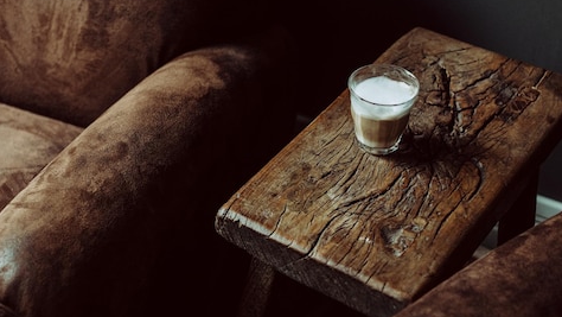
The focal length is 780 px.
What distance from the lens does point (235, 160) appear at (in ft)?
4.44

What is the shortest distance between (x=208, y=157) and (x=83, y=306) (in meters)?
0.34

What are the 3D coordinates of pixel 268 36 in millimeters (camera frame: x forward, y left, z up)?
(1530, 25, 239)

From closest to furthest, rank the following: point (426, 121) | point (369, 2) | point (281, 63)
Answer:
point (426, 121) < point (281, 63) < point (369, 2)

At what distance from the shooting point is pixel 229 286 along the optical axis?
5.44 feet

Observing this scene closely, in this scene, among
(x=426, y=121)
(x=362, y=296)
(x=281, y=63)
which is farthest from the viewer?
(x=281, y=63)

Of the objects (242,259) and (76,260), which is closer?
(76,260)

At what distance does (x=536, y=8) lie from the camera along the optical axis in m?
1.64

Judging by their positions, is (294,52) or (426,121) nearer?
(426,121)

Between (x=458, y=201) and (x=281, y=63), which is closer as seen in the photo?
(x=458, y=201)

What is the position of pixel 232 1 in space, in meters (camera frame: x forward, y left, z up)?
(1.46, 0.09, 0.29)

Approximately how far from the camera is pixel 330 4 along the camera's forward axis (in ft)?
6.19

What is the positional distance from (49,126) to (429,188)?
31.5 inches

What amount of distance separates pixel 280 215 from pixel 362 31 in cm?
89

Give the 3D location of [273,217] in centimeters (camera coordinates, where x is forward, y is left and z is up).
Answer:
(110, 1, -8)

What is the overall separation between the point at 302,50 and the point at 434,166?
87 centimetres

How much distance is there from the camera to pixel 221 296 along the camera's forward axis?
163cm

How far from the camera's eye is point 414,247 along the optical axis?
3.50 ft

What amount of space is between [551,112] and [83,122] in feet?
2.95

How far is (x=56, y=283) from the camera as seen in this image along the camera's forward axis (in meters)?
1.02

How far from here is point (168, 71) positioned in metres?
1.38

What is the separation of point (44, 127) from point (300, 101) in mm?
756

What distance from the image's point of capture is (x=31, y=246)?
103cm
